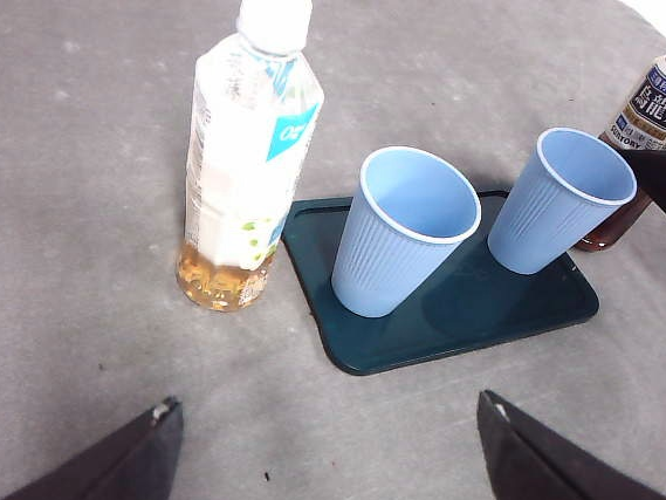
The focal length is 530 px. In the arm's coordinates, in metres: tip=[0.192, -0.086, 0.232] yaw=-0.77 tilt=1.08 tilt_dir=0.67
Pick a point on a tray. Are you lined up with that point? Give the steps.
Tray: at (417, 341)
Where the gripper would land if lowered straight down: below the image
Gap right in the image ≈ 0.114 m
Gap up in the image ≈ 0.169 m
Image right, in the arm's axes = (cos(yaw), sin(yaw)) = (cos(-0.77), sin(-0.77)) = (0.718, -0.696)
Image up, in the arm's axes = (-sin(yaw), cos(yaw)) = (0.696, 0.718)
Move = gap right × image right + gap up × image up = 0.114 × (0.718, -0.696) + 0.169 × (0.696, 0.718) = (0.199, 0.042) m
Goal = tip + move = (0.192, -0.086) + (0.199, 0.042) = (0.391, -0.044) m
Length of the move = √(0.199² + 0.042²) = 0.203 m
Lined up (within 0.02 m)? 0.203 ≥ 0.02, so no
